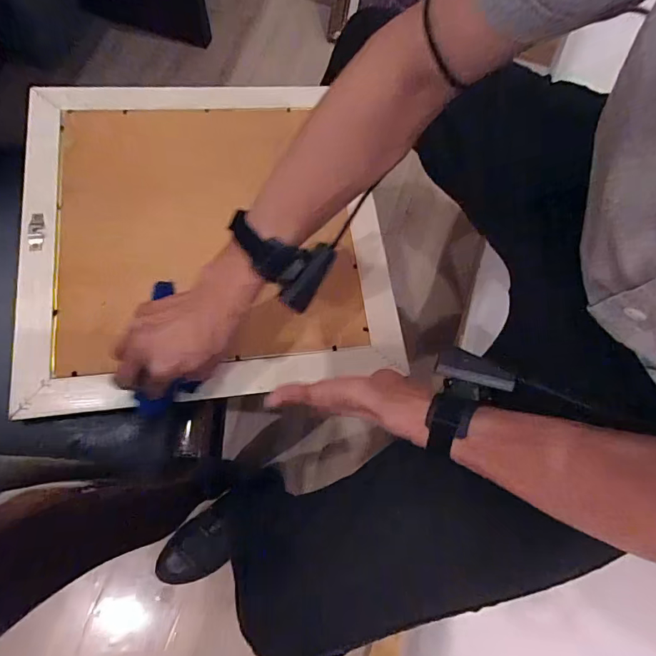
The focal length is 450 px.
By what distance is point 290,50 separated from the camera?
161.5 cm

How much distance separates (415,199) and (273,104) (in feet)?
1.901

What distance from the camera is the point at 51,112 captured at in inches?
21.64

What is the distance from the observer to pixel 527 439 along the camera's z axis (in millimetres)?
363

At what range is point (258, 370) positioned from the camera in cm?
49.9

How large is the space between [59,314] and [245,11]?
1379mm

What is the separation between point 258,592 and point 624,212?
0.403 m

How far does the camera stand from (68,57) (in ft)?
3.963

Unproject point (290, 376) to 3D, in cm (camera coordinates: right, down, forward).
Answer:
(-4.5, 5.5, 50.6)

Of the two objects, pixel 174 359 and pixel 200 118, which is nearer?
pixel 174 359

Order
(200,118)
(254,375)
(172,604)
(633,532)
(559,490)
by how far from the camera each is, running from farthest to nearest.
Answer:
(172,604) → (200,118) → (254,375) → (559,490) → (633,532)

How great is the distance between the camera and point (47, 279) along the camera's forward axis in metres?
0.497

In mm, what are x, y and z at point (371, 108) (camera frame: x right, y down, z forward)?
(32, -167, 342)

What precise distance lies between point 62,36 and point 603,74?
132.7 centimetres

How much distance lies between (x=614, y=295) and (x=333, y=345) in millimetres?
297

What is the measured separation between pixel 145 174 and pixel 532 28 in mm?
468

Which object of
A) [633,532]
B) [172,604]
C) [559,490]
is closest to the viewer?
[633,532]

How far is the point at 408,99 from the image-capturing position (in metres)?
0.332

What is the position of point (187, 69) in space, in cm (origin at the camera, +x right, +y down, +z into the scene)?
(-46.6, -84.9, 142.9)

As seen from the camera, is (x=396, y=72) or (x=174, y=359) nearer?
(x=396, y=72)

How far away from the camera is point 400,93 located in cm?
32.9

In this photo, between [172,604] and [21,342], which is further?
[172,604]

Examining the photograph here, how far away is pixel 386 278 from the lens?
56.8 cm
